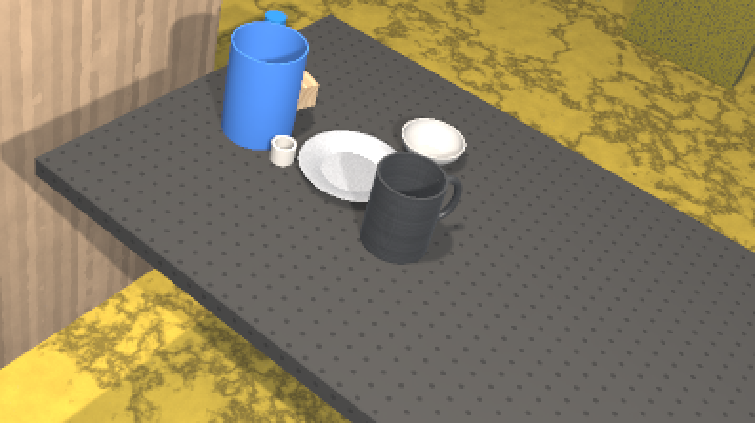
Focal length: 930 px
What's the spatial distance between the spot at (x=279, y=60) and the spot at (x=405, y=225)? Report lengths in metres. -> 0.31
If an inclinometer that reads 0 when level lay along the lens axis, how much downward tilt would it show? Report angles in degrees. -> 41
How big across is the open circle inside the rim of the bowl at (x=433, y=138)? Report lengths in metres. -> 0.08
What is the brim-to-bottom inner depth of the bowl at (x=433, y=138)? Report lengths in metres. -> 0.03
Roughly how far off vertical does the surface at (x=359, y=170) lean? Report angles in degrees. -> 90
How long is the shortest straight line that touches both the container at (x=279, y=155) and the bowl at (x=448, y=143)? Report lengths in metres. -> 0.14
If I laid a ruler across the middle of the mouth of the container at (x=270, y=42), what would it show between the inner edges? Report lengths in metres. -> 0.09
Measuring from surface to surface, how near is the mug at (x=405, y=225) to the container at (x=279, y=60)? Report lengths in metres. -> 0.16
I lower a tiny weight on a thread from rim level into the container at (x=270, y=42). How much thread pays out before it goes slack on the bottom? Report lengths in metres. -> 0.13
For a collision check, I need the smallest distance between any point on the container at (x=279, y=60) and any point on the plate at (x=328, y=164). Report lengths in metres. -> 0.03
